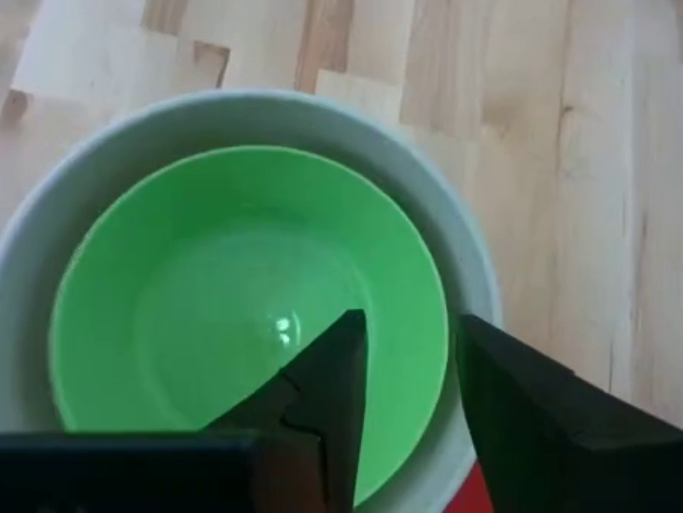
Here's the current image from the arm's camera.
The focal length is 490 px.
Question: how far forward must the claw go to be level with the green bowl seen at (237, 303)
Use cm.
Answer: 7.3 centimetres.

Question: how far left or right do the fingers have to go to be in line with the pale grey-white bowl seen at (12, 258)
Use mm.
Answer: Left 106 millimetres.

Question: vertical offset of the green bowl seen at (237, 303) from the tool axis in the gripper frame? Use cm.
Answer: Down 2.9 centimetres.

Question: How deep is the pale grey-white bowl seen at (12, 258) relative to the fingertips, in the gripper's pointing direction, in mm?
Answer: 23 millimetres.

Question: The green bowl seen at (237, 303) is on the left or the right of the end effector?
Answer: Left.

